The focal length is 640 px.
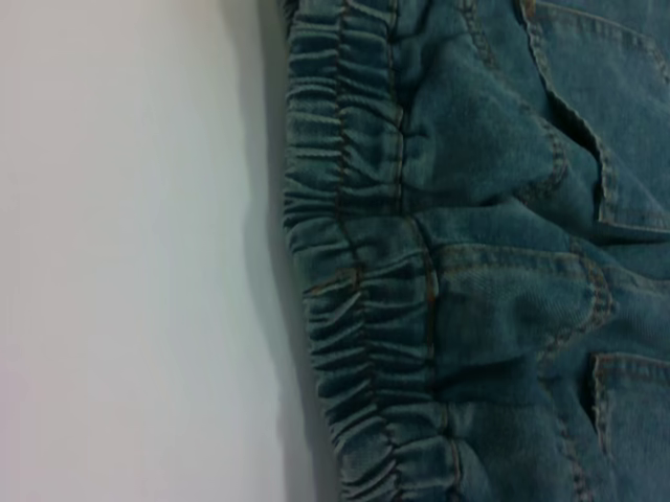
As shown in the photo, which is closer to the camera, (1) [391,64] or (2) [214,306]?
(2) [214,306]

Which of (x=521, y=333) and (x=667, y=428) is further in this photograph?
(x=667, y=428)

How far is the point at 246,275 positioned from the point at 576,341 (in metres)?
0.136

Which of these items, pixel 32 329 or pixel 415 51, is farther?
pixel 415 51

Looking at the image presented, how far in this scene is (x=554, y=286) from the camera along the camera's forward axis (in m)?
0.229

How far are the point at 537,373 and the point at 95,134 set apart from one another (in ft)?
0.545

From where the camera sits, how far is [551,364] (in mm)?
238

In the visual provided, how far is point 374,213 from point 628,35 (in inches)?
8.46

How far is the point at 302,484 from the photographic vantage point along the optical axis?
0.610 ft

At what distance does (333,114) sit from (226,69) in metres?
0.036

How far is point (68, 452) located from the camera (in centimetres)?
15.5

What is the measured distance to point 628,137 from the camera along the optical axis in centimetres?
31.6

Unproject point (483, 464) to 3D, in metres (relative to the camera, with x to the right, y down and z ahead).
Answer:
(0.050, 0.069, 0.209)

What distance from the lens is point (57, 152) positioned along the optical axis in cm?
16.8

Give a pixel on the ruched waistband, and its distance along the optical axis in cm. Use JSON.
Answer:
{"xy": [356, 261], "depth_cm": 20.0}

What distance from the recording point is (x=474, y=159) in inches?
8.86

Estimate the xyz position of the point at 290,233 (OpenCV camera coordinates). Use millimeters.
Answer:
(-12, -6, 199)

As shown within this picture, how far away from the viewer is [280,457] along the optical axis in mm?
184
